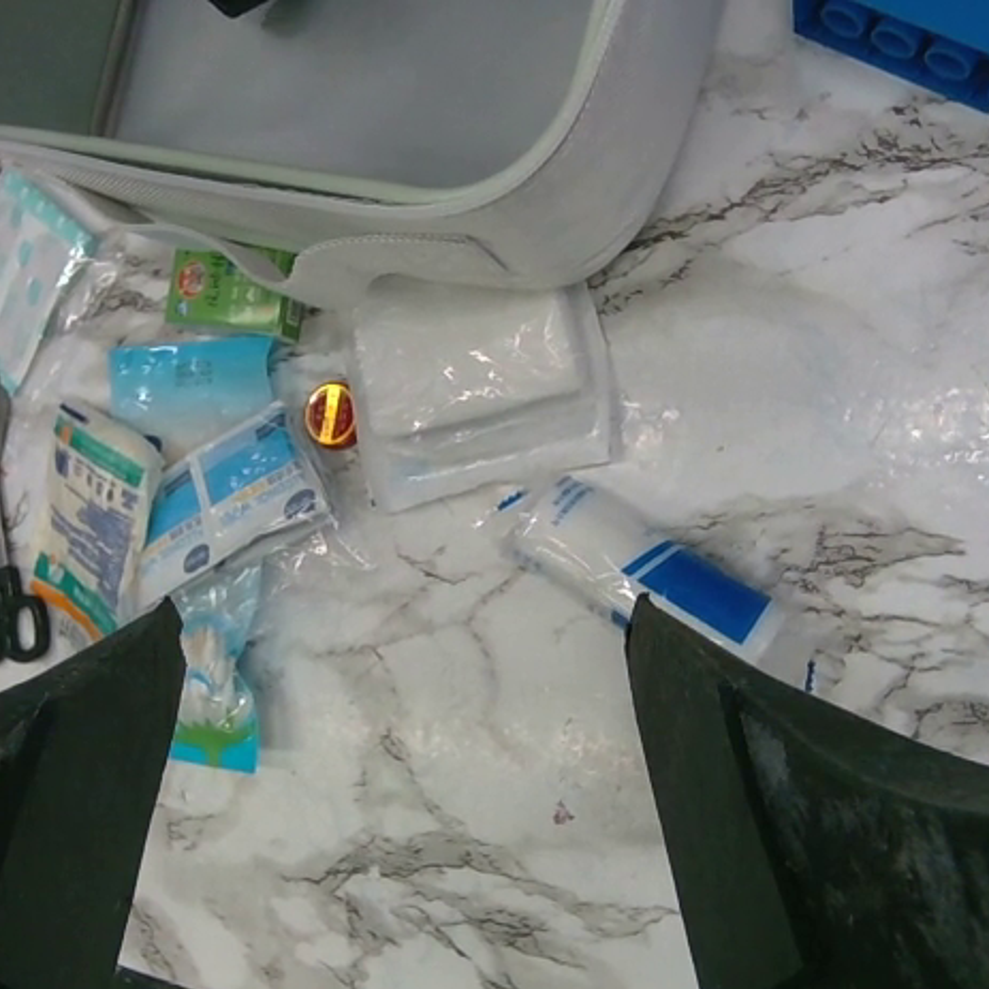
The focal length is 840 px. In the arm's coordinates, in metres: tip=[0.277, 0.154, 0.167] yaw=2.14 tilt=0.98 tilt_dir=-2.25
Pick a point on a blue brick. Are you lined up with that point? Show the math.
Blue brick: at (960, 48)
Where the gripper would land if lowered straight down: (587, 592)
Gap right in the picture ≈ 0.104 m
Gap up in the picture ≈ 0.146 m
Picture right, in the arm's axes = (cos(yaw), sin(yaw)) = (cos(2.14), sin(2.14)) = (-0.539, 0.842)
Picture up, in the arm's axes = (-sin(yaw), cos(yaw)) = (-0.842, -0.539)
Move = gap right × picture right + gap up × picture up = 0.104 × (-0.539, 0.842) + 0.146 × (-0.842, -0.539) = (-0.179, 0.009) m
New position = tip + move = (0.277, 0.154) + (-0.179, 0.009) = (0.098, 0.163) m
Distance to move = √((-0.179)² + 0.009²) = 0.179 m
Lined up (within 0.02 m)? 0.179 ≥ 0.02, so no
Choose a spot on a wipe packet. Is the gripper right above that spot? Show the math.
Wipe packet: at (244, 492)
Where the gripper would land if lowered straight down: (587, 592)
Gap right in the picture ≈ -0.138 m
Gap up in the picture ≈ 0.037 m
Picture right, in the arm's axes = (cos(yaw), sin(yaw)) = (cos(2.14), sin(2.14)) = (-0.539, 0.842)
Picture up, in the arm's axes = (-sin(yaw), cos(yaw)) = (-0.842, -0.539)
Move = gap right × picture right + gap up × picture up = -0.138 × (-0.539, 0.842) + 0.037 × (-0.842, -0.539) = (0.043, -0.136) m
New position = tip + move = (0.277, 0.154) + (0.043, -0.136) = (0.320, 0.018) m
Distance to move = √(0.043² + (-0.136)²) = 0.143 m
Lined up (within 0.02 m)? 0.143 ≥ 0.02, so no
